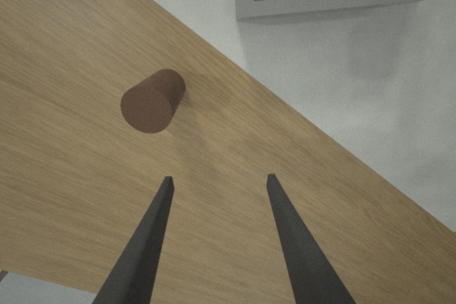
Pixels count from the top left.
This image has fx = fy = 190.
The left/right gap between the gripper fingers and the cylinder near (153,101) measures 3.7 cm to the left.
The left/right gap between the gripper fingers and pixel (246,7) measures 1.6 cm to the right.
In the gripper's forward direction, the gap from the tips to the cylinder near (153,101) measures 1.0 cm.
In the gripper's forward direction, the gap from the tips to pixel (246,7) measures 3.5 cm.
